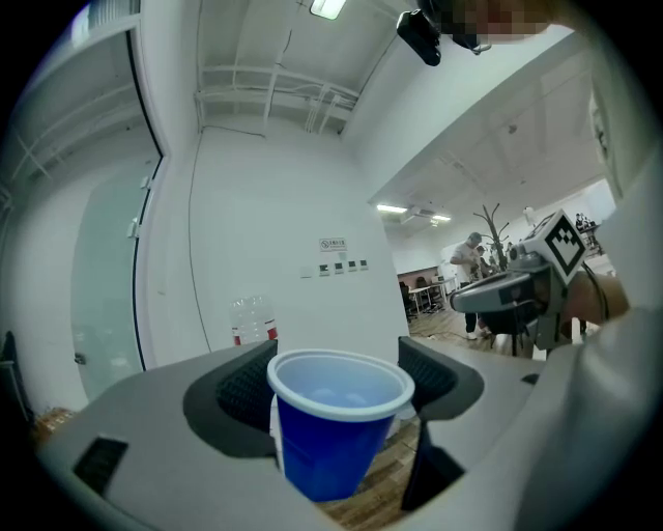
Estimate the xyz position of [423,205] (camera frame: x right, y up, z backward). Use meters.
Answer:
(2.537, 1.666, -3.909)

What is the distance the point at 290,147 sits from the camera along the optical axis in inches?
56.18

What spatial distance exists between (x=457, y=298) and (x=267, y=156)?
5.787 feet

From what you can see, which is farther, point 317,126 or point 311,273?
point 317,126

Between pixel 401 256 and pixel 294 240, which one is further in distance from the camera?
pixel 401 256

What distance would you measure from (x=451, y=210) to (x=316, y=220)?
17.893ft

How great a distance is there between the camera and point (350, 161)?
1.741m

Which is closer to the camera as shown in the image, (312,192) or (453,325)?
(312,192)

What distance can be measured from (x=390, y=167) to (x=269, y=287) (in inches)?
59.09

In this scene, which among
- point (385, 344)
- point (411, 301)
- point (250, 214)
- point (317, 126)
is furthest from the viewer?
point (411, 301)

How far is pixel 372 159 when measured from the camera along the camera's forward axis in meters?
1.513

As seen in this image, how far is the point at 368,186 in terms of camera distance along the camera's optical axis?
162.8 cm

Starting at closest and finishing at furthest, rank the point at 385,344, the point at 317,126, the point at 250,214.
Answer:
1. the point at 250,214
2. the point at 385,344
3. the point at 317,126

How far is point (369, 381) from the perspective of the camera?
82 mm

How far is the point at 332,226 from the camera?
4.470 ft

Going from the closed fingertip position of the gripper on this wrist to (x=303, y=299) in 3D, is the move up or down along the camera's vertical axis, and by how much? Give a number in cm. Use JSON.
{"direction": "down", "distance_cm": 19.5}

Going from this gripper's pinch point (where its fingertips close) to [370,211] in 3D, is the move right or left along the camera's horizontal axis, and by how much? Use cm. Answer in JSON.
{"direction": "right", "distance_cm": 39.4}

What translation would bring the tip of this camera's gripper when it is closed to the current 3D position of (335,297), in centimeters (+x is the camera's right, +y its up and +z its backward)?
(0.7, -19.9, -109.1)

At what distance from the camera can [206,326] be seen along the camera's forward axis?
79.1 cm

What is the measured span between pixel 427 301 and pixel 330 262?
4691mm

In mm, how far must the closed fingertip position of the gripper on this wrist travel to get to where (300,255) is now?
1104

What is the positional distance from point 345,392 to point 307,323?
1.058 meters

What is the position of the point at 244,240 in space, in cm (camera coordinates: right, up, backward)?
(-63.6, 17.8, -103.2)

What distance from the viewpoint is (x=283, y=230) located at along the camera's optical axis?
116.9 centimetres

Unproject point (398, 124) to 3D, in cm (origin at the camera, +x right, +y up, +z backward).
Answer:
(61.1, 131.6, -111.3)

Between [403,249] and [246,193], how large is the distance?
15.658 ft

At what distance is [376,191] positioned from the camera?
1.520m
